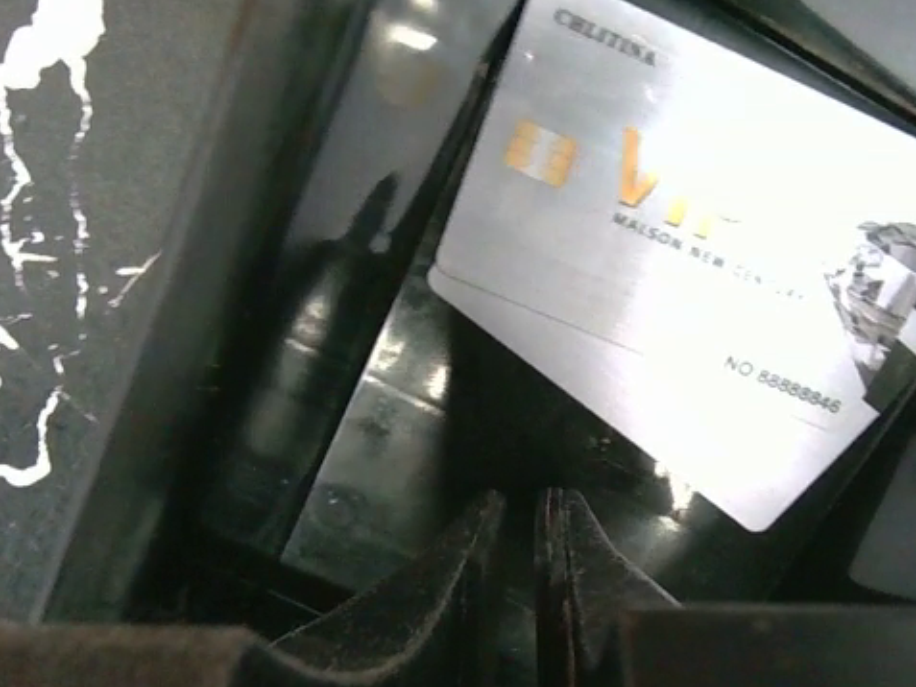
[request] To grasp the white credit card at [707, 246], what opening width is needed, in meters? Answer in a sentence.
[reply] A grasp on the white credit card at [707, 246] requires a jaw opening of about 0.088 m.
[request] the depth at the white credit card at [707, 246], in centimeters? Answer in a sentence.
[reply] The white credit card at [707, 246] appears at a camera distance of 14.0 cm.
